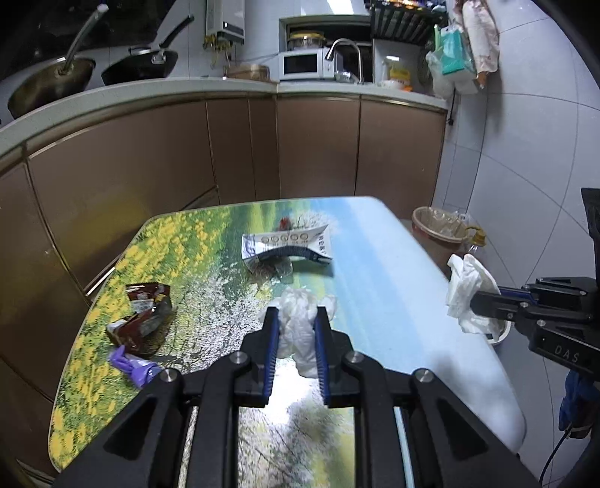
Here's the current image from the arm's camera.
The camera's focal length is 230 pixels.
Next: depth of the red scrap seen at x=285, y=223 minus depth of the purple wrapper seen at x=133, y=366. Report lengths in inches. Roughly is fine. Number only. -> 7
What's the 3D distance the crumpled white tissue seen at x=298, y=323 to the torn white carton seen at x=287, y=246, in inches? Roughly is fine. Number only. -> 8
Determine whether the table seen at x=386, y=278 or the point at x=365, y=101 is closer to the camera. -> table seen at x=386, y=278
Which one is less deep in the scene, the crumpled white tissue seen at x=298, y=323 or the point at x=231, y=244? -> crumpled white tissue seen at x=298, y=323
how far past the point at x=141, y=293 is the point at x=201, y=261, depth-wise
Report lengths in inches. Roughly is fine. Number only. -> 4
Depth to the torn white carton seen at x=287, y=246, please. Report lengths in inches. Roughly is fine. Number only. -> 12
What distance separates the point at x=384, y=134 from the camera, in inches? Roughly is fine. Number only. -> 39
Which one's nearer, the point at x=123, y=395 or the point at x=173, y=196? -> point at x=123, y=395
